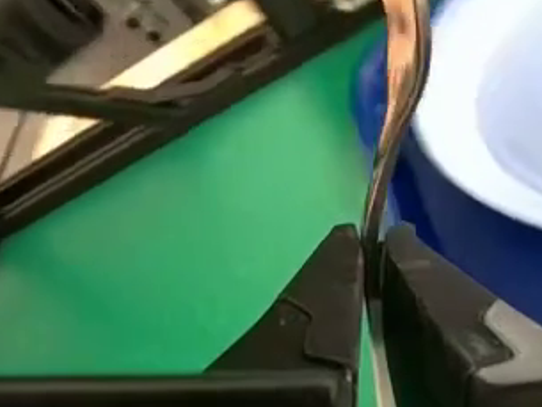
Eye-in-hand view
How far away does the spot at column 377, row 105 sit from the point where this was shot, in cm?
35cm
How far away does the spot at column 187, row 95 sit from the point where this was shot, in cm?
48cm
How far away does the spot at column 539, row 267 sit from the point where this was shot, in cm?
24cm
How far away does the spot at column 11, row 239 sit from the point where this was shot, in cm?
57cm
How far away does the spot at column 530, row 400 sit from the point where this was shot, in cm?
4cm
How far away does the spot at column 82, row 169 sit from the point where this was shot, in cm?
53cm
